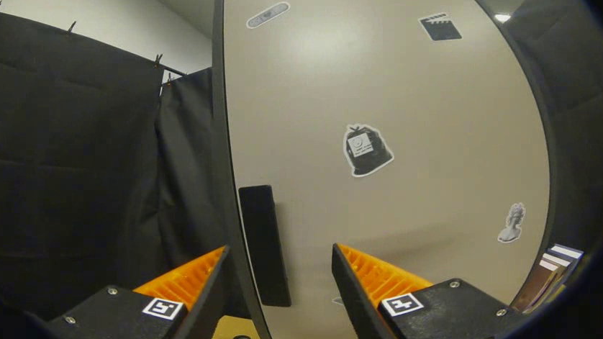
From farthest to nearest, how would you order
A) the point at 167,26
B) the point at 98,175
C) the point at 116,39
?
the point at 167,26 → the point at 116,39 → the point at 98,175

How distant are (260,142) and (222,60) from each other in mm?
131

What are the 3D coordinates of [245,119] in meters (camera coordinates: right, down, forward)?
(-0.058, -0.058, 0.232)

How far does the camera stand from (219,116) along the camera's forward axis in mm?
239

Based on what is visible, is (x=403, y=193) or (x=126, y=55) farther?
(x=126, y=55)

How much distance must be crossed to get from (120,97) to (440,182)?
1.337 meters

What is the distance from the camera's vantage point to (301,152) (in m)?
0.216

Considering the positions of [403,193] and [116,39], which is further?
[116,39]

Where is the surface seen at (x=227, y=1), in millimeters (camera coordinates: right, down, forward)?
(-108, -285, 252)

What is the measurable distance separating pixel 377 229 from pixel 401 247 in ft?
0.106

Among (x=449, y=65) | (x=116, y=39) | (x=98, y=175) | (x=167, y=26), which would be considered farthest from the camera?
(x=167, y=26)

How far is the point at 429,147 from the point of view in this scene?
187mm

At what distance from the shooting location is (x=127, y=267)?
72.2 centimetres

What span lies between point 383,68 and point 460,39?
0.363ft

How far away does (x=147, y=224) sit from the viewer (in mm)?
902

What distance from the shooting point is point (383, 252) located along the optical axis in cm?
19.4

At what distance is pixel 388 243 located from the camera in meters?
0.193

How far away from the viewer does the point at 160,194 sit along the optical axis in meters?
1.024

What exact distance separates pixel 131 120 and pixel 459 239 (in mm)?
1318

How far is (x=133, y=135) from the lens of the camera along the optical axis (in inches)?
37.44

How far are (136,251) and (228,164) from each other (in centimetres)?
96.1

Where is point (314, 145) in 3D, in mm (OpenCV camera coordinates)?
(12, -25, 214)
